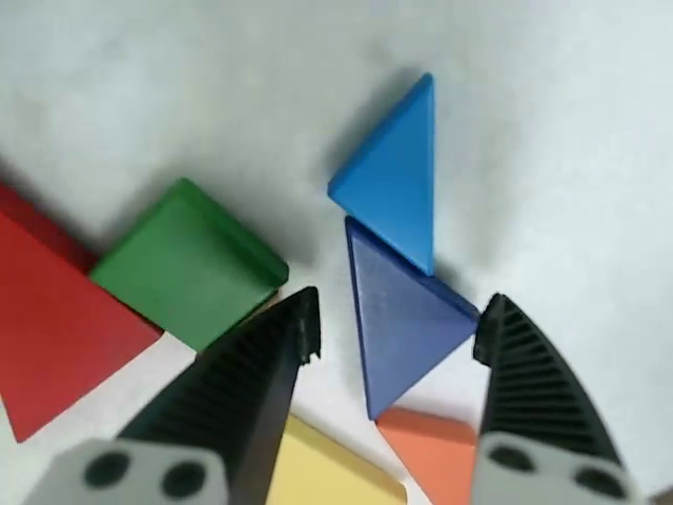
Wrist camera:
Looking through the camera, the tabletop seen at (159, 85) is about 10.5 cm away.
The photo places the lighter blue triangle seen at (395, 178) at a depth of 11.3 cm.
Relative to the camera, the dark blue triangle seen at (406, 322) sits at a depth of 13.2 cm.
